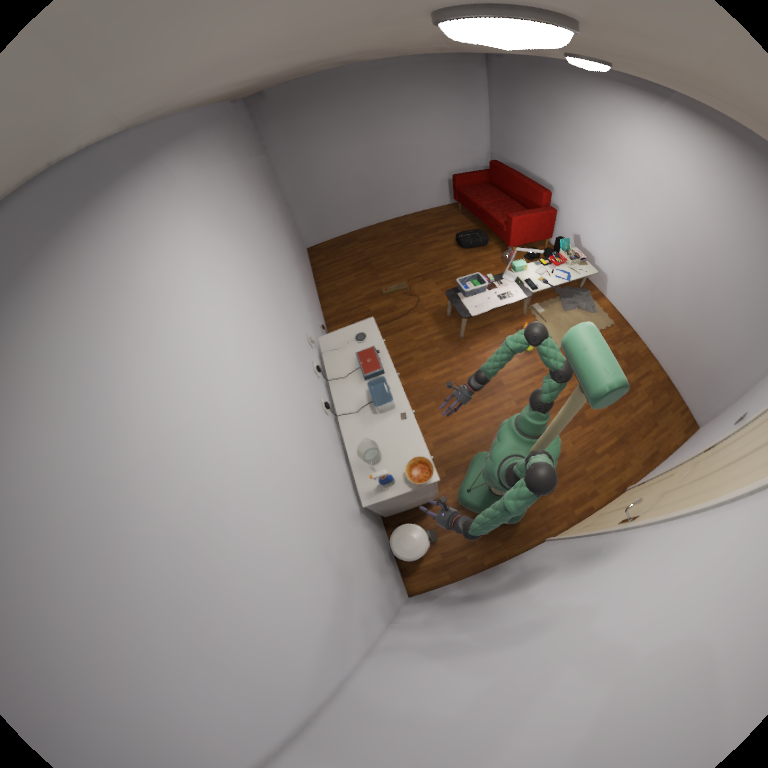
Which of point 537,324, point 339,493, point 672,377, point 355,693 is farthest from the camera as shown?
point 672,377

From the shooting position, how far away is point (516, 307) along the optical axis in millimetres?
2982

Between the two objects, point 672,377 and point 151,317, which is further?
point 672,377

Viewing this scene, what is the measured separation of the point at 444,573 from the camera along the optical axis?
1.901 meters

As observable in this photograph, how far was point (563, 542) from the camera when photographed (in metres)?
1.450

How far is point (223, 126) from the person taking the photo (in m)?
1.224

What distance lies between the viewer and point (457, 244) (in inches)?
144.94

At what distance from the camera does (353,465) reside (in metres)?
1.718

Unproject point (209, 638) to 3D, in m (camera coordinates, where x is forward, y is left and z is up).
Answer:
(0.285, 0.257, -0.374)

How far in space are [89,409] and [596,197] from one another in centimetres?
390.0

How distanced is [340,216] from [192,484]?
4.465 m

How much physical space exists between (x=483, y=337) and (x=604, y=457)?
1.607 metres

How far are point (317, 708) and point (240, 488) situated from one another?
1.759ft

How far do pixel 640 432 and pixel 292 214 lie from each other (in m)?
4.905

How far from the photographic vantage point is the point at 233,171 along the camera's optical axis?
4.189 feet

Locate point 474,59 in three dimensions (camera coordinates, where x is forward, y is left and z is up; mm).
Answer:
(2273, -1209, 4334)

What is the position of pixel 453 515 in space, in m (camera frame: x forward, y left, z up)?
(1.038, -0.257, -0.486)

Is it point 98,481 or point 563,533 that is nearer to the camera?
point 98,481

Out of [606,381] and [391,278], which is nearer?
[606,381]

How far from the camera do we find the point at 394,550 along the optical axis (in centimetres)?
173.4

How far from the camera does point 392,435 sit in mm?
1769

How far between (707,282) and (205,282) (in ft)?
10.913

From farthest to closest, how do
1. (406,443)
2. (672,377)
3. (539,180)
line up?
(539,180) > (672,377) > (406,443)
